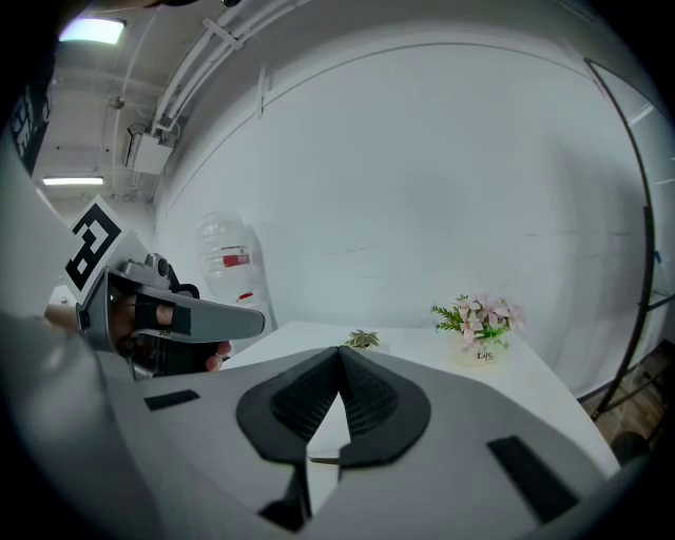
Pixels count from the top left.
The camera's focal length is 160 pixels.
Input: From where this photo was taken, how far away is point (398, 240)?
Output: 0.572 m
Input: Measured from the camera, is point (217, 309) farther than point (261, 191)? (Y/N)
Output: N
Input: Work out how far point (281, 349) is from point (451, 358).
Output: 0.528 m
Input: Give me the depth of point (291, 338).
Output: 0.579 m
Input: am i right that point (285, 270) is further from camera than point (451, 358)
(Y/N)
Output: Y
